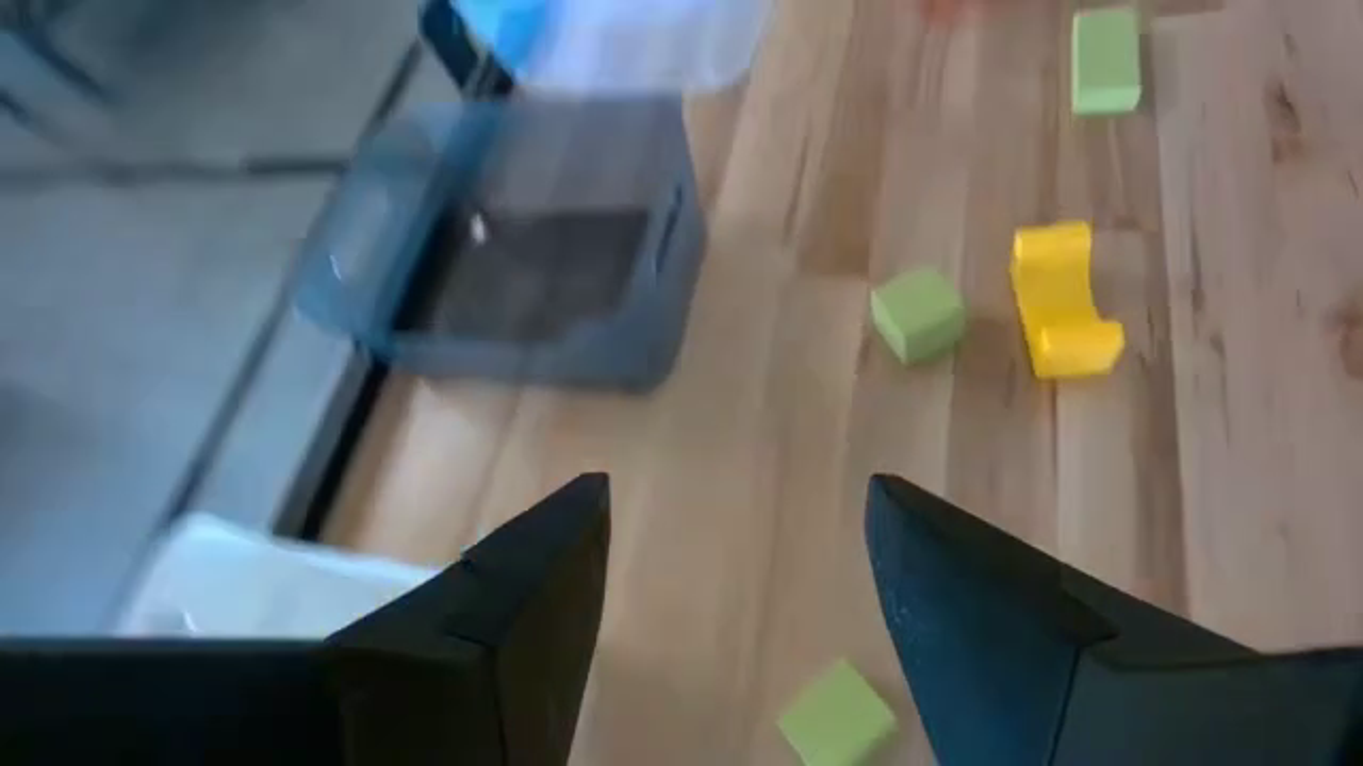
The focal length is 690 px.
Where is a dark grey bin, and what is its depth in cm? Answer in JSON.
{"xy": [507, 243], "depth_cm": 44.3}
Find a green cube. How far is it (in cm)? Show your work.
Location: (916, 301)
Edge pixels: (899, 275), (938, 353)
Apparent span = sqrt((938 - 899)**2 + (353 - 275)**2) = 87 px
Actual span ~ 4.1 cm
Distance from the camera = focal length * actual span / apparent span = 690 * 4.1 / 87 = 32.5 cm
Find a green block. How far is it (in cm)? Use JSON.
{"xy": [1104, 67], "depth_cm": 35.6}
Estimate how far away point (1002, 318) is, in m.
0.325
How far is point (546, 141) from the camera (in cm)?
39.1
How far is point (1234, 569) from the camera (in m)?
0.255
